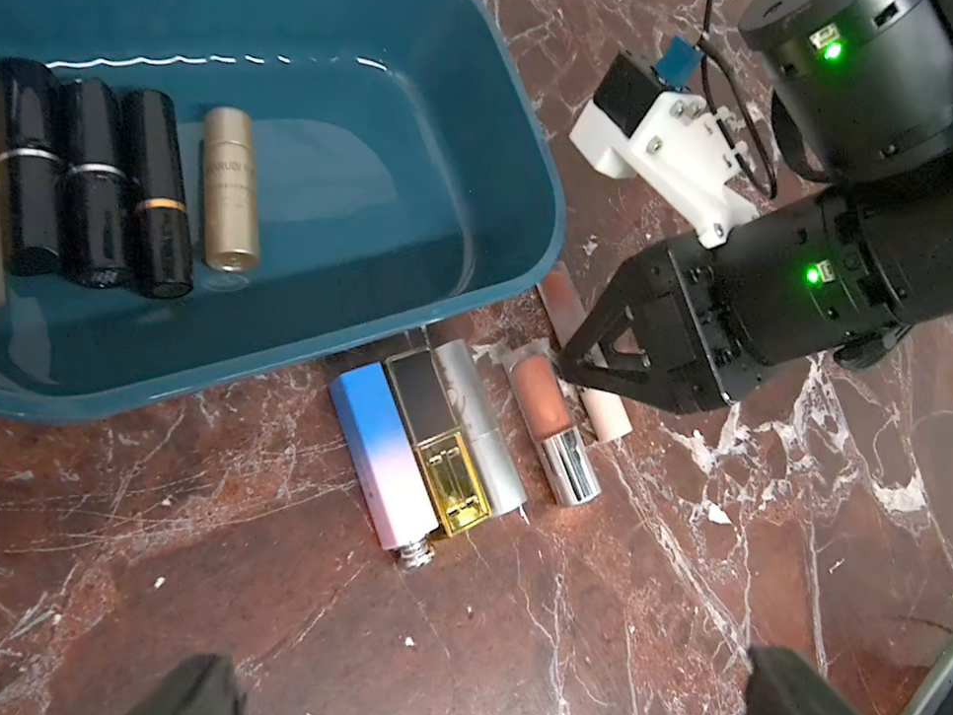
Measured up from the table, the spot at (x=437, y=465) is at 0.8 inches.
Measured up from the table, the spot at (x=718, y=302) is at 4.2 inches.
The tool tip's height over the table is 7.2 inches.
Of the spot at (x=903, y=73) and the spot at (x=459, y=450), the spot at (x=459, y=450) is lower.
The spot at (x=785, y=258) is 5.4 inches above the table.
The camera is 10.9 inches above the table.
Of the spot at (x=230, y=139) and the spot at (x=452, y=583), the spot at (x=452, y=583) is lower.
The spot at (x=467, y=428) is 0.8 inches above the table.
